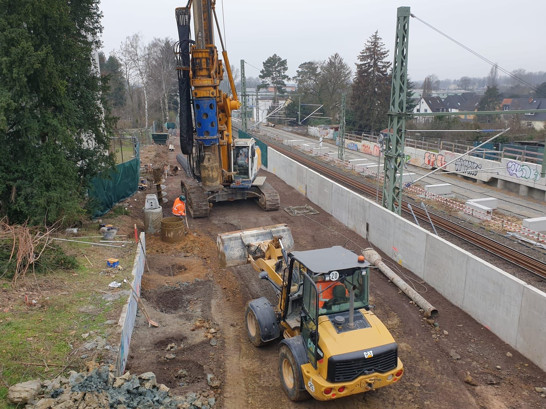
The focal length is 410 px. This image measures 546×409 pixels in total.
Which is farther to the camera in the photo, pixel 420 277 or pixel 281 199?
pixel 281 199

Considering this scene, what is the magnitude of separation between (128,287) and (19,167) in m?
5.90

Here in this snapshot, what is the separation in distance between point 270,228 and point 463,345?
5.87 m

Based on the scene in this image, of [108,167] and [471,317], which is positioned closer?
[471,317]

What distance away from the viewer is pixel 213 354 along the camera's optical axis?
8.80 m

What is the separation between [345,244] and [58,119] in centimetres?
1082

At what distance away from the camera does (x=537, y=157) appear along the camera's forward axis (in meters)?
28.2

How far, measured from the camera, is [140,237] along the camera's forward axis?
13108 millimetres

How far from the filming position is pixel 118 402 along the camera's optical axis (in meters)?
5.95

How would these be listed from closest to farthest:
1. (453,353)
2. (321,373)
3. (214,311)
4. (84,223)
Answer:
(321,373) → (453,353) → (214,311) → (84,223)

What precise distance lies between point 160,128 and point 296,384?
54415mm

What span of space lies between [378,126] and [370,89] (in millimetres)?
4788

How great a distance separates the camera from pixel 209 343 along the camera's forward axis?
922 centimetres

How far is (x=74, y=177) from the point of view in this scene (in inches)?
552

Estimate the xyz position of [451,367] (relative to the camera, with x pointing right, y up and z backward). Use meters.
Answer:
(3.68, -3.36, -8.47)

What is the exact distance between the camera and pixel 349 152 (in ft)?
150

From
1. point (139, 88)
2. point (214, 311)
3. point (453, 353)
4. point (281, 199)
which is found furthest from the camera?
point (139, 88)

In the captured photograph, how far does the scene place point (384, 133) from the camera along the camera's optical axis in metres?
39.7

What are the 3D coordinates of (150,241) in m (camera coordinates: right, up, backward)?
(-4.53, -1.37, -15.27)

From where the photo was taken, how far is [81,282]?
10.4 meters

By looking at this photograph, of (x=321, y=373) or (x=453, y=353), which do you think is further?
(x=453, y=353)

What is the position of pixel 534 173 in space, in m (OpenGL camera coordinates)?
(15.84, 1.85, -24.84)

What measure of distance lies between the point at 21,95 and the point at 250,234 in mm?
7978
